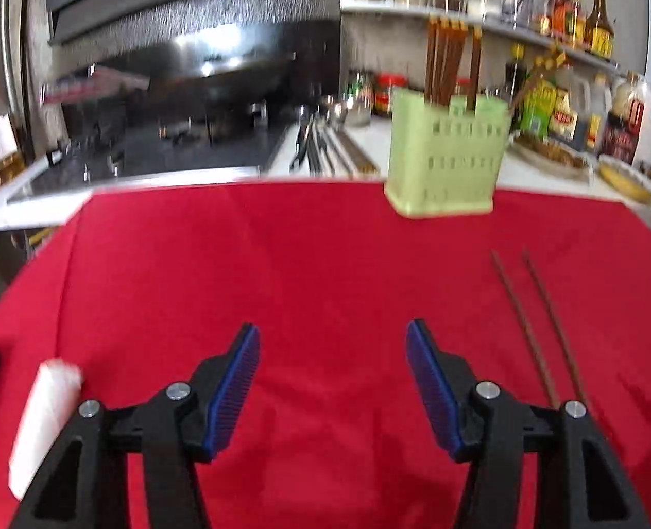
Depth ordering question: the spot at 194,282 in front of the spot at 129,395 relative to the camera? No.
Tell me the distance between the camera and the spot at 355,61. About 70 cm.
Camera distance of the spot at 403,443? About 17 cm.
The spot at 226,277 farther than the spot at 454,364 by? About 20 cm.
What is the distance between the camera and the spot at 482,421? About 7 cm.
